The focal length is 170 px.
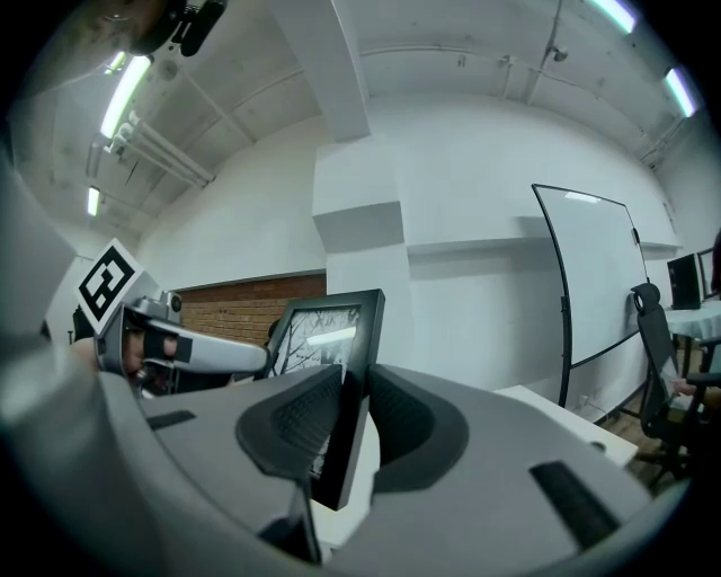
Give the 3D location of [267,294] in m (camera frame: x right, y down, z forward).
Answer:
(-0.651, 0.074, 1.125)

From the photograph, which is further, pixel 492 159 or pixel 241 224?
pixel 241 224

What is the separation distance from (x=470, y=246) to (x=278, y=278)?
1205 millimetres

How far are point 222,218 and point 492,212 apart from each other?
1.995 meters

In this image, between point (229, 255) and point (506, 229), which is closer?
point (506, 229)

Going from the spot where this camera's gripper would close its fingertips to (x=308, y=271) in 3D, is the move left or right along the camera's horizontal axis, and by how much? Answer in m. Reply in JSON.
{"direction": "left", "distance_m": 0.286}

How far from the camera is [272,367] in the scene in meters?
0.131

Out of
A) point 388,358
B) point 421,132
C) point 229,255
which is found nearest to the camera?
point 388,358

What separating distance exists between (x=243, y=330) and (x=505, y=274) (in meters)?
1.776

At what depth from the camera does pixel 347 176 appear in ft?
2.455

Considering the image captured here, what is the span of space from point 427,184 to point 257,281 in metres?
1.301

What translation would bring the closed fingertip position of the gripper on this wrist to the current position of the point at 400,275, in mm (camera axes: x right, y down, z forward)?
(193, -93, 653)

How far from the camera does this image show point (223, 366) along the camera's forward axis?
0.105 m

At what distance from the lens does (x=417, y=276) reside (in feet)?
3.010

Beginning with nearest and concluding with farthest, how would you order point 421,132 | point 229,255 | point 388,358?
point 388,358
point 421,132
point 229,255

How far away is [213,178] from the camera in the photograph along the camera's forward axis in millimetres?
1453

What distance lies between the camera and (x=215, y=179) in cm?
142.9

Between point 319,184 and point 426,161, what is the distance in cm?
66.0

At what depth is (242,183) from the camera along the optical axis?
1.252 metres

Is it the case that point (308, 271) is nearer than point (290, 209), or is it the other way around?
point (308, 271)

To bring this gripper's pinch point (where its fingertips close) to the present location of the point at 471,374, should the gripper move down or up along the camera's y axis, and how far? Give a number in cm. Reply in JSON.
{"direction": "down", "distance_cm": 43.0}

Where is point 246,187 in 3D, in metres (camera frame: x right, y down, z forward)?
(-0.995, -0.850, 1.223)

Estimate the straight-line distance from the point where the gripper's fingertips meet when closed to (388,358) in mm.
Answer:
667

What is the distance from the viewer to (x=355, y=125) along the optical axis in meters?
0.733

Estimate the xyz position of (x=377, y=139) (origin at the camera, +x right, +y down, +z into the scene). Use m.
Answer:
(0.101, -0.791, 0.764)

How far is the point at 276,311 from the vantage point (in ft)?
3.570

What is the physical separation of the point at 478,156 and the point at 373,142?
2.259 ft
